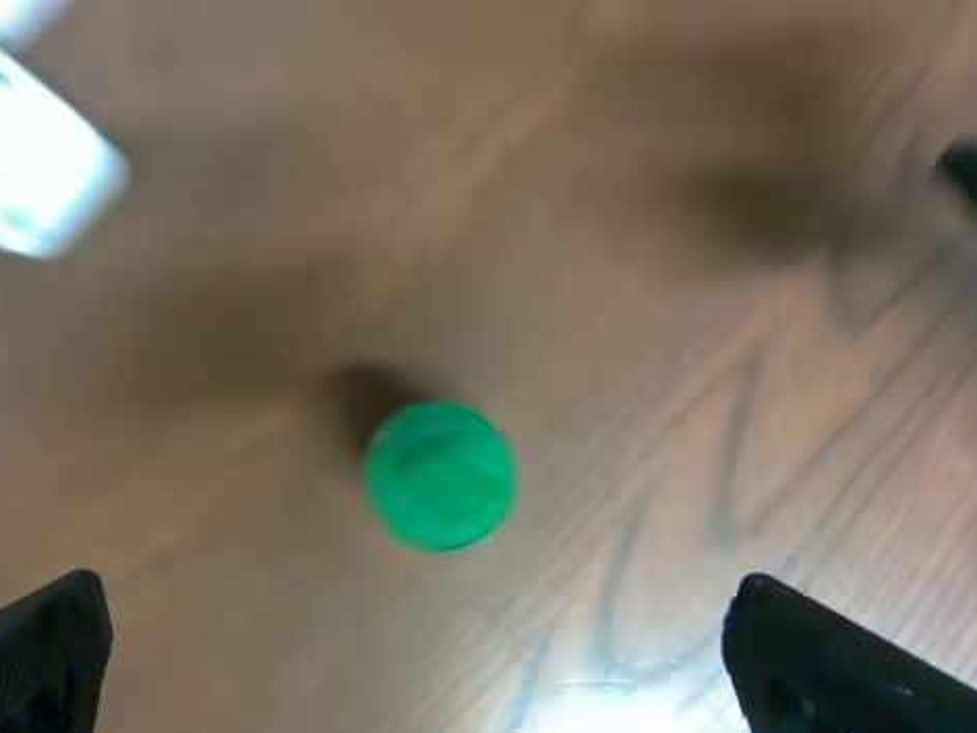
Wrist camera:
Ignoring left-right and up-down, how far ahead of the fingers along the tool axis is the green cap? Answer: About 0.174 m along the axis.
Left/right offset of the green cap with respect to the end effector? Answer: 0.013 m to the right.
